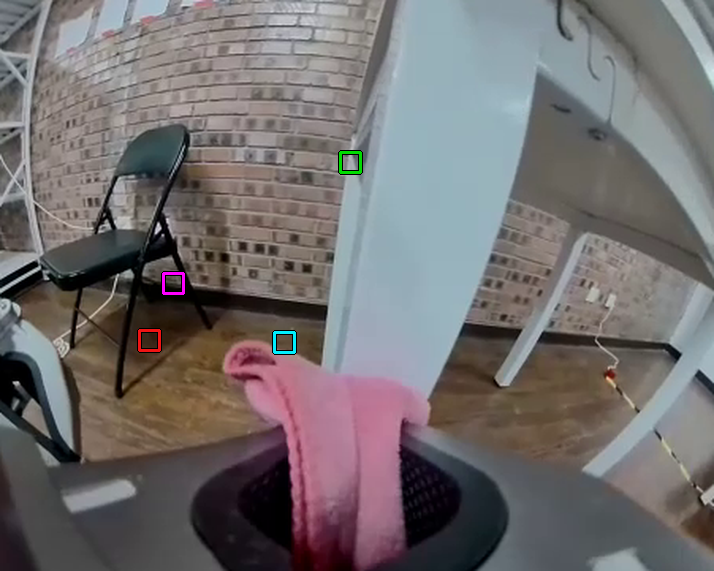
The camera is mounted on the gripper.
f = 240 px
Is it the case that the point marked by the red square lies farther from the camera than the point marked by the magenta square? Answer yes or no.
No
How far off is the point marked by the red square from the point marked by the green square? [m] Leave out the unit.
0.985
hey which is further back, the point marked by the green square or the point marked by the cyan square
point marked by the cyan square
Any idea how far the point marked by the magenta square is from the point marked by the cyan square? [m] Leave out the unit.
0.667
